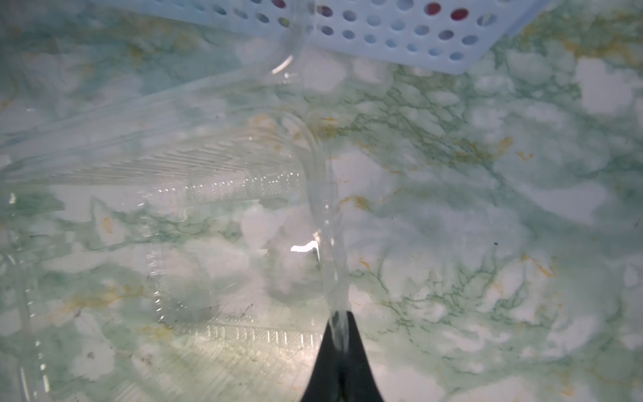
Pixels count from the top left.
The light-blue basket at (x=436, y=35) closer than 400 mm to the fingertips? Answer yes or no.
Yes
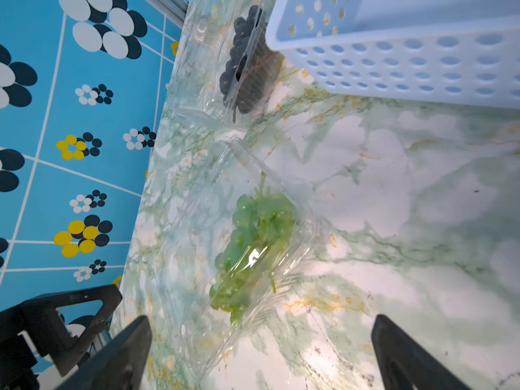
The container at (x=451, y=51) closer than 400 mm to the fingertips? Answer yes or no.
Yes
